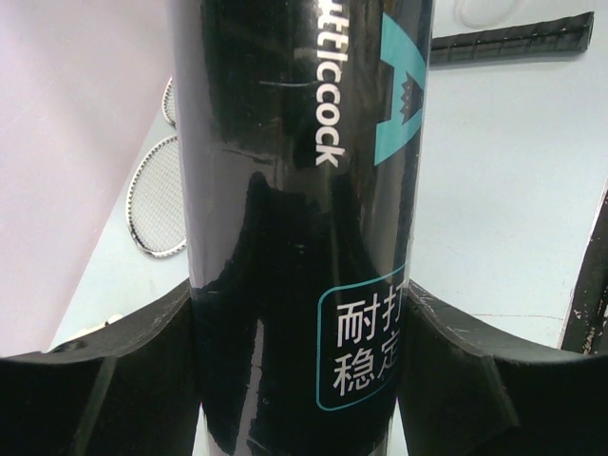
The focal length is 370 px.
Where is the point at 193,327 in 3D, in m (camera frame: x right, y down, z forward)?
(-0.032, 0.027, 0.105)

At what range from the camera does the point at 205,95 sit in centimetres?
7.9

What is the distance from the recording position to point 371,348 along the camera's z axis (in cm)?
9.3

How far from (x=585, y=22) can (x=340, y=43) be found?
1.200ft

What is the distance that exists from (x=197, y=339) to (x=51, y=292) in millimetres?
691

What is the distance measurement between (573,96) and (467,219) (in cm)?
14.1

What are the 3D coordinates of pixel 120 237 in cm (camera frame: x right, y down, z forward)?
(-32.4, 1.2, 64.0)

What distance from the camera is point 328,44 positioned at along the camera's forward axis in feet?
0.227

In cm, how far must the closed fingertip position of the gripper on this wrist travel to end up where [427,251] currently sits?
23.4

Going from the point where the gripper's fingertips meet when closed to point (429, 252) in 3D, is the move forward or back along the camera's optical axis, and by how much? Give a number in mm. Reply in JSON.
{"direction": "forward", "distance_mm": 202}

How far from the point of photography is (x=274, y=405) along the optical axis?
94mm

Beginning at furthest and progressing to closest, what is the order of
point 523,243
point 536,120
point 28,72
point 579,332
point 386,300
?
point 28,72, point 536,120, point 523,243, point 579,332, point 386,300

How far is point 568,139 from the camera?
0.318 m

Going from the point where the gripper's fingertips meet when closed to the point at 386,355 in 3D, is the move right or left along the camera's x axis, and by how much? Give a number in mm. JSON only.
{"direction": "right", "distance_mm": 23}

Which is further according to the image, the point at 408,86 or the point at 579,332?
the point at 579,332

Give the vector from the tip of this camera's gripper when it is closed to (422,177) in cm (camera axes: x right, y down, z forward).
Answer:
(11.9, -7.2, 22.8)

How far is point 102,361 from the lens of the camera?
0.198 ft

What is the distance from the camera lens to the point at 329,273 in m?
0.082

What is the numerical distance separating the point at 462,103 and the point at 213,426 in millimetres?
380

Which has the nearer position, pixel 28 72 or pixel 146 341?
pixel 146 341

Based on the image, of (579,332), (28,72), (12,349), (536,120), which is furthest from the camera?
(12,349)

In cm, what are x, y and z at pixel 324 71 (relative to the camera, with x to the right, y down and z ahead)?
(0.3, -3.0, 7.1)

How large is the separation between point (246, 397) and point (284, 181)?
0.058 metres

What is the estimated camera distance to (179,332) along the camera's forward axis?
0.095 m

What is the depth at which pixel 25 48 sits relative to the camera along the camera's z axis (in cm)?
55.0

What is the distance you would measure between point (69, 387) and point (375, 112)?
2.77 inches

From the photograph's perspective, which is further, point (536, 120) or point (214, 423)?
point (536, 120)
